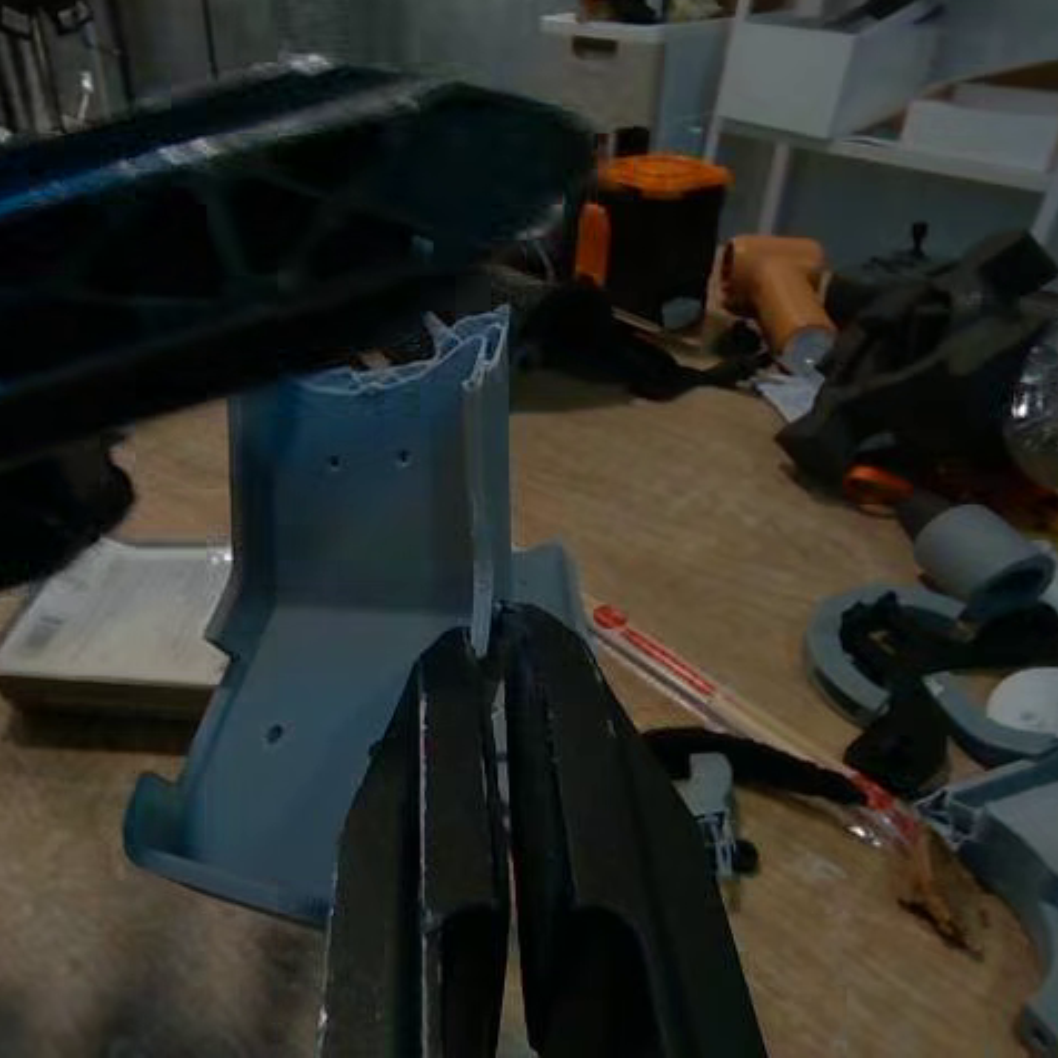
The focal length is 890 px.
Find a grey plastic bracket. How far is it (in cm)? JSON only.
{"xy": [372, 470], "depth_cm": 13.9}
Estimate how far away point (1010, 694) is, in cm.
24.4
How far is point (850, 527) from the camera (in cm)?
33.3
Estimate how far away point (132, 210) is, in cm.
7.6
